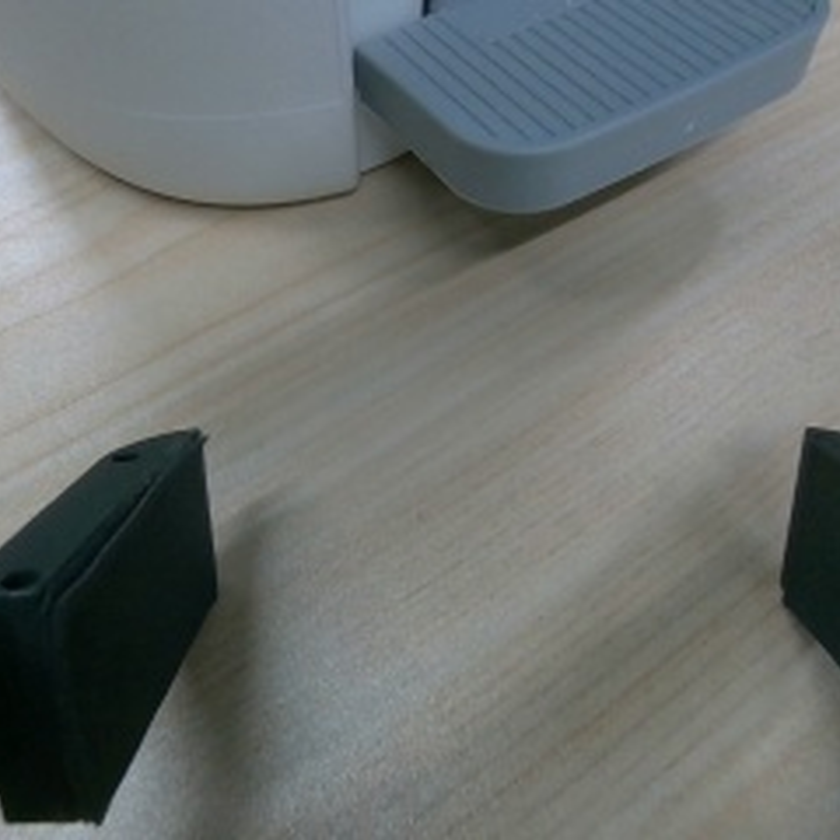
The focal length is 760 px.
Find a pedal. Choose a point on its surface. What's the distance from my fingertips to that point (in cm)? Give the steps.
Where the fingertips would meet: at (506, 470), depth ≈ 11.4 cm
Pedal: at (593, 82), depth ≈ 11.0 cm
Ahead = object depth - fingertip depth = 11.0 - 11.4 = -0.4 cm
Right of the fingertips ≈ 1.2 cm
Down from the fingertips ≈ -5.7 cm
Straight-line distance = √(ahead² + right² + down²) = √((-0.4)² + 1.2² + (-5.7)²) = 5.8 cm
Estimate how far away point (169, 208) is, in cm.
14.0
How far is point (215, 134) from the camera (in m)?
0.122
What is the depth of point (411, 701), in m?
0.099
